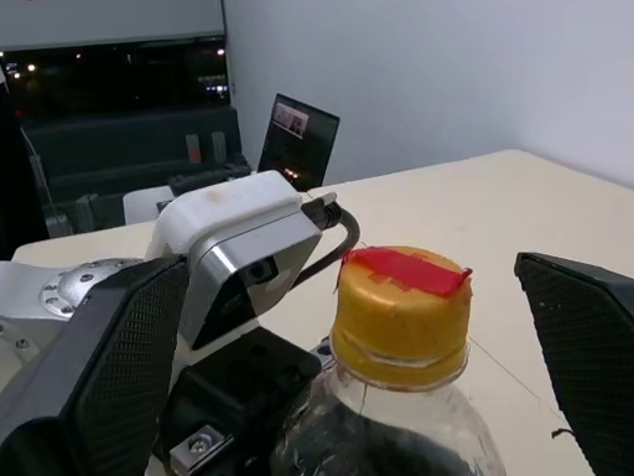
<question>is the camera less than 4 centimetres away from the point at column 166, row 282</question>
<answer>No</answer>
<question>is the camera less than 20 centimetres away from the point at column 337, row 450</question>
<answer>Yes</answer>
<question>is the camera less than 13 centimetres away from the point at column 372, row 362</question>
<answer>Yes</answer>
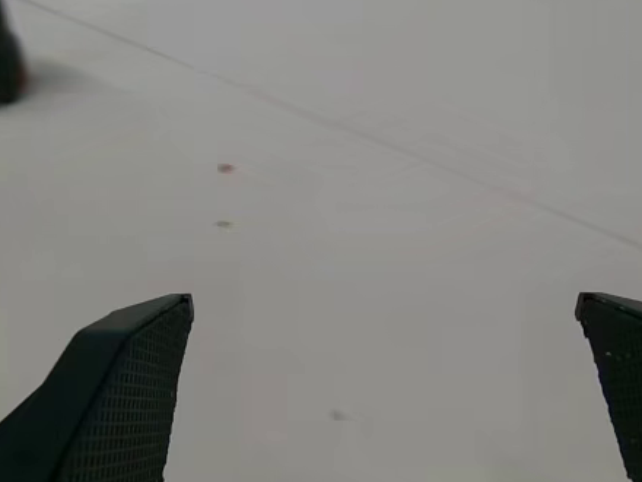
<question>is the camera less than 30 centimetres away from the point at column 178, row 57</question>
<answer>No</answer>
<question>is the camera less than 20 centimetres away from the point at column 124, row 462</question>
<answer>Yes</answer>
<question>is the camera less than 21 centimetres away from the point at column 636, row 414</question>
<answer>Yes</answer>
